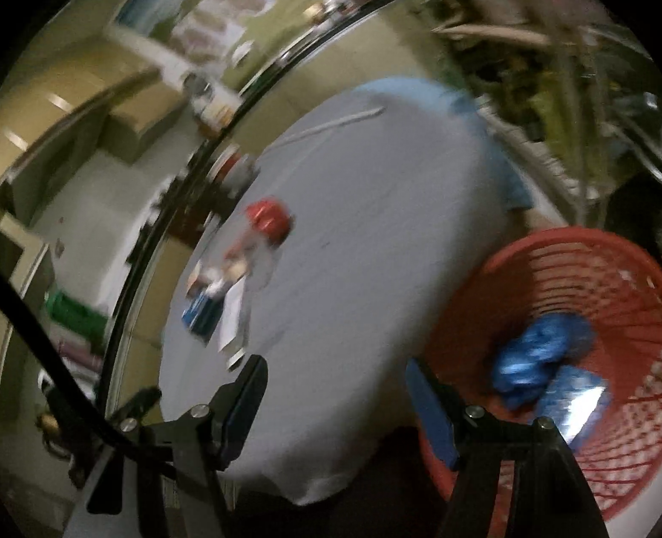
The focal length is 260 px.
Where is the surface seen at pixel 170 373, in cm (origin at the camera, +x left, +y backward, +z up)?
(35.5, -46.1, -22.2)

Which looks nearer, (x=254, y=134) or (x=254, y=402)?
(x=254, y=402)

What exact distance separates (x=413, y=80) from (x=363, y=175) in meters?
0.244

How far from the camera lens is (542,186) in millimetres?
577

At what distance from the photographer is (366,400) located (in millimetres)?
159

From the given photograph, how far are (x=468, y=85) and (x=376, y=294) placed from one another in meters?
1.135

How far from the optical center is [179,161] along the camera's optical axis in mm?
1726

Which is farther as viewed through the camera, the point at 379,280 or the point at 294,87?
the point at 294,87

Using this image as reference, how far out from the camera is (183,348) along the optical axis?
45.6cm

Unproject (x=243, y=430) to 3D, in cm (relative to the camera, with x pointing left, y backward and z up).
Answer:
(3.2, -7.7, -5.7)

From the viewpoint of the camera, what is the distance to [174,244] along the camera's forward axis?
2.971 ft

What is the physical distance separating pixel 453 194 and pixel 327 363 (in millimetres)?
161

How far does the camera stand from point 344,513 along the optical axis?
169 mm

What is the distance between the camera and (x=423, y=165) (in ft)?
0.704

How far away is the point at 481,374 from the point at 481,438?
194 mm

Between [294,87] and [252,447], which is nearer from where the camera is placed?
[252,447]

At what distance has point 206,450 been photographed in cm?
5.7

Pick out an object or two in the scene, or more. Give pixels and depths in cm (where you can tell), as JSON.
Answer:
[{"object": "black cable", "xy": [53, 360]}, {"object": "red mesh basket", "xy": [585, 262]}, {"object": "table", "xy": [372, 228], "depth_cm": 22.5}]
